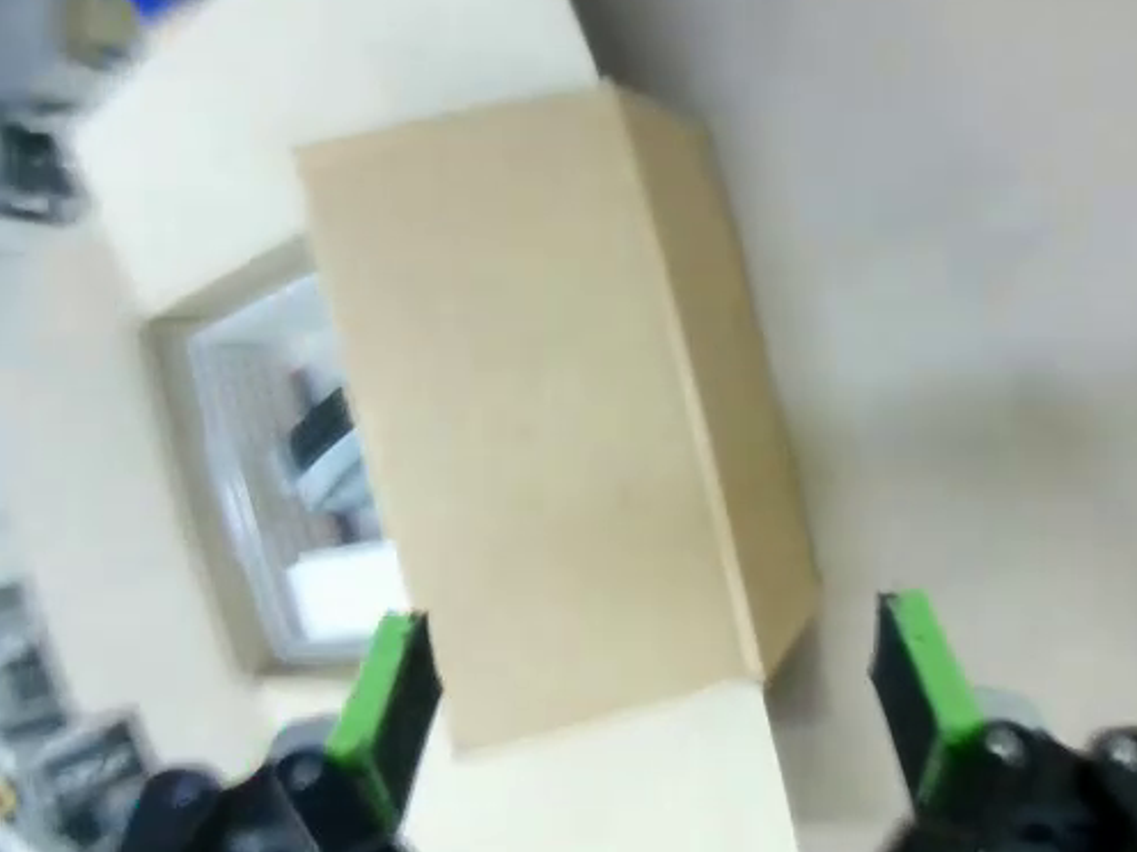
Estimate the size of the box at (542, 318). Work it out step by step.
Real size ~ 24.4 cm
Edge pixels: (490, 108), (639, 701)
Apparent size = sqrt((639 - 490)**2 + (701 - 108)**2) = 611 px
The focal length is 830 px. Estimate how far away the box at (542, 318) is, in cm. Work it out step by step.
Distance = focal length * real size / apparent size = 830 * 24.4 / 611 = 33.1 cm
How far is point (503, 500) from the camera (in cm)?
31.9
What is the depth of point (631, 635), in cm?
31.8
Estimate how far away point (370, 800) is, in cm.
10.4
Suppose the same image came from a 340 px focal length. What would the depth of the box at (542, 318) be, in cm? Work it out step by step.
Distance = focal length * real size / apparent size = 340 * 24.4 / 611 = 13.6 cm
